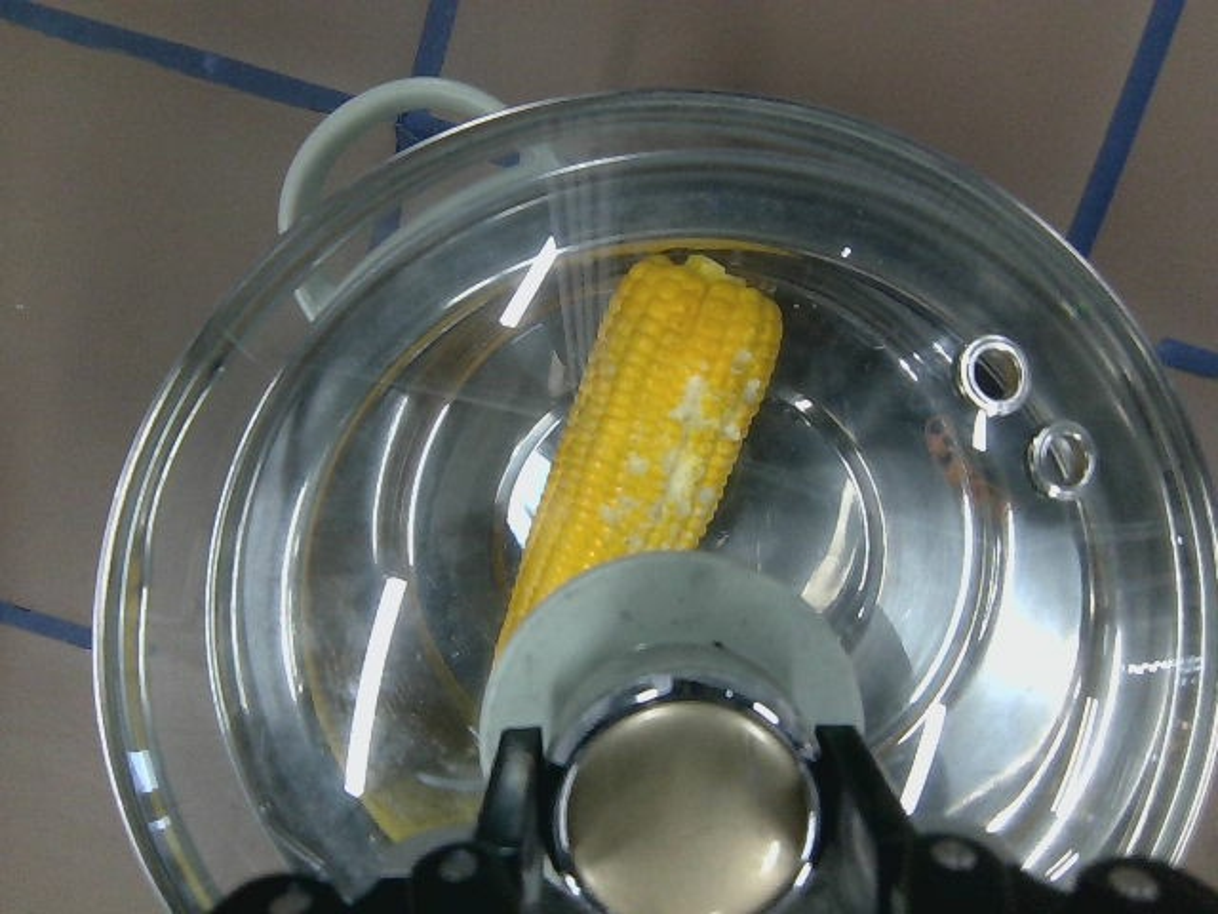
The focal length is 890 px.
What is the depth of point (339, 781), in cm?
22.8
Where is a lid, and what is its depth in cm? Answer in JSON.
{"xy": [1064, 629], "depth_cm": 21.9}
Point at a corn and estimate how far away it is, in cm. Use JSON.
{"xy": [655, 437], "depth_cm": 24.0}
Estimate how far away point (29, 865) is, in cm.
39.8
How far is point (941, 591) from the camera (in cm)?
26.7
